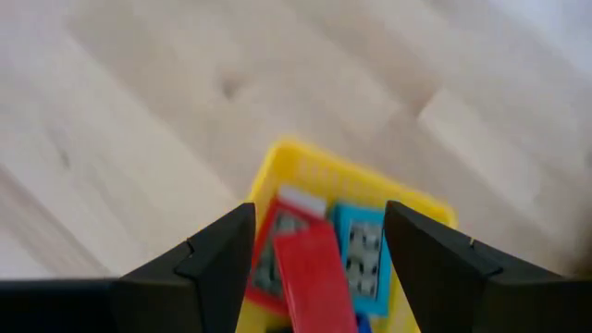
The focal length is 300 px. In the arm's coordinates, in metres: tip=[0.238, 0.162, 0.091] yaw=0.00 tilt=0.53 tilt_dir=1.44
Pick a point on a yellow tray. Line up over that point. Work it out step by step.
Yellow tray: at (318, 167)
Where the gripper would land: (302, 215)
Gap right in the picture ~ 0.008 m
Gap up in the picture ~ 0.027 m
Picture right, in the arm's axes = (cos(yaw), sin(yaw)) = (cos(0.00), sin(0.00)) = (1.000, 0.000)
Picture up, in the arm's axes = (-sin(yaw), cos(yaw)) = (0.000, 1.000)
Move = gap right * picture right + gap up * picture up = 0.008 * (1.000, 0.000) + 0.027 * (0.000, 1.000) = (0.008, 0.027) m
Goal = tip + move = (0.238, 0.162) + (0.008, 0.027) = (0.246, 0.189) m
Distance to move = sqrt(0.008**2 + 0.027**2) = 0.028 m
Already lined up (within 0.02 m)? 0.028 >= 0.02, so no
